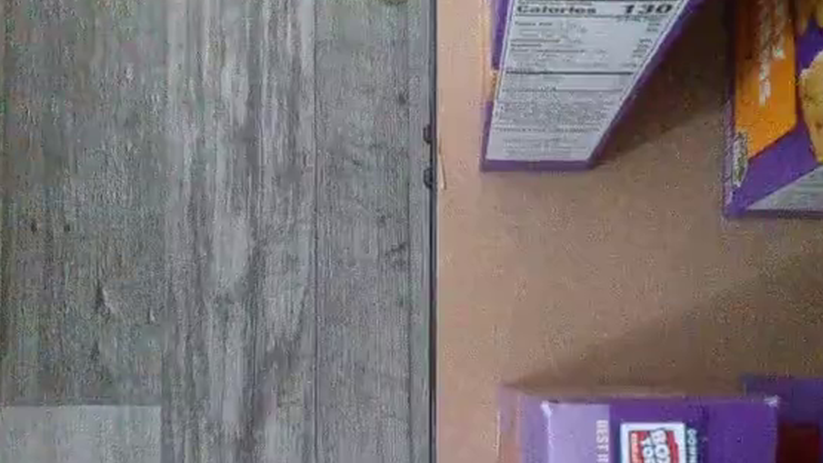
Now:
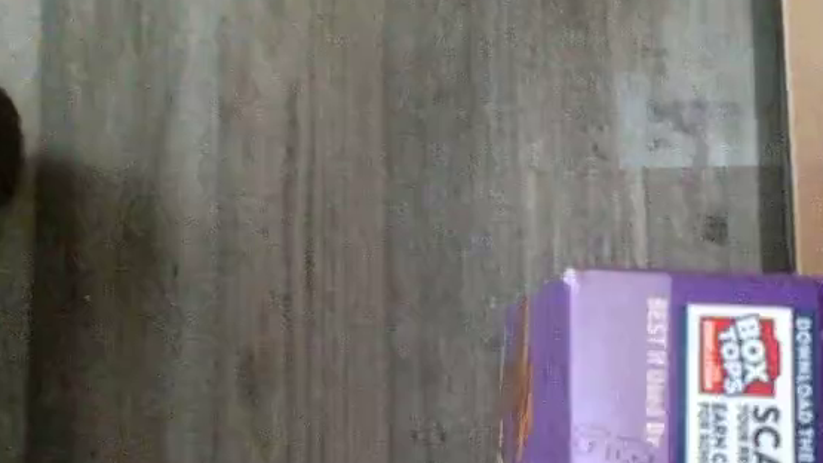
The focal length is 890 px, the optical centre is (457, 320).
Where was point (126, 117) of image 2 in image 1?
out of view
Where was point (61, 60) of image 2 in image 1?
out of view
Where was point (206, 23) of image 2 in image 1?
out of view
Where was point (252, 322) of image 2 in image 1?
out of view
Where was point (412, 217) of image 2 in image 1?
out of view
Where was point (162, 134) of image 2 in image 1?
out of view
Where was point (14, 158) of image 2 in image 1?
out of view
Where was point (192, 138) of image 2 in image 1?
out of view
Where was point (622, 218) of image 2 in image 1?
out of view
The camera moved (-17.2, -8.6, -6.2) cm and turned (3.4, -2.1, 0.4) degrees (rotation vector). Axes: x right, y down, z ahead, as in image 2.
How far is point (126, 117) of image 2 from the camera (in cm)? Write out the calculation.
Match in image 1: out of view, so can't triangulate
Estimated depth ≈ 55.2 cm
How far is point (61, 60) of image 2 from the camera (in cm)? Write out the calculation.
Match in image 1: out of view, so can't triangulate
Estimated depth ≈ 55.7 cm
